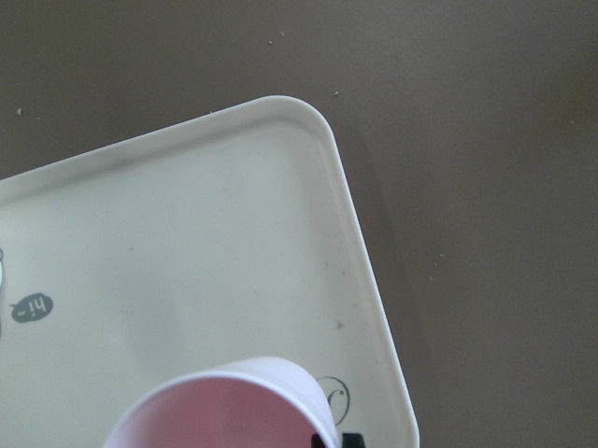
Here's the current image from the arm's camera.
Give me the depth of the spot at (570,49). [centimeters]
Depth: 23.7 cm.
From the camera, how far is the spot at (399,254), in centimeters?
Approximately 23.7 cm.
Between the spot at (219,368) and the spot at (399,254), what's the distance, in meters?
~0.118 m
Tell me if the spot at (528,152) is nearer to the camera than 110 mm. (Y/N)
N
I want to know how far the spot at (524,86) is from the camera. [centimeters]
I'd estimate 23.8 cm.
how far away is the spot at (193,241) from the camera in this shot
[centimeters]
25.5 cm.
